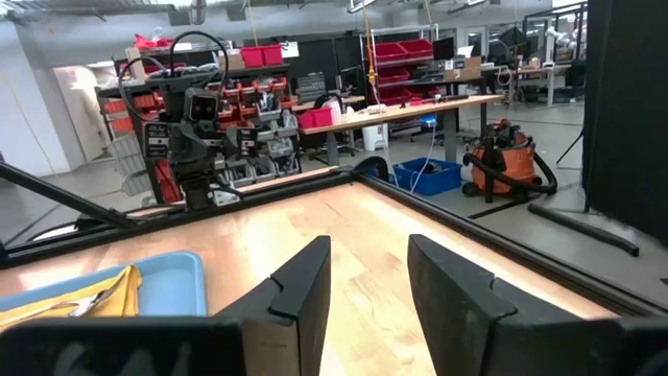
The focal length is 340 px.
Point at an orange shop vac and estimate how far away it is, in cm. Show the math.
Position in the image: (504, 156)
Edge pixels: (500, 119), (510, 195)
Size in pixels = √((510 − 500)² + (195 − 119)²) = 77 px
Physical size ≈ 56.4 cm
Distance from the camera = focal length × physical size ÷ size in pixels = 340 × 56.4 ÷ 77 = 249.0 cm
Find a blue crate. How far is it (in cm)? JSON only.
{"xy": [434, 183], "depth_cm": 287.9}
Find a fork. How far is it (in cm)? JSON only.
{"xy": [87, 303], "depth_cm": 43.8}
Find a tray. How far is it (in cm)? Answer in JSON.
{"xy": [172, 275], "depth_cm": 50.2}
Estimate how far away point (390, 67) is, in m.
3.68
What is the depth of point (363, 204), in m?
0.68
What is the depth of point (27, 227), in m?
3.01
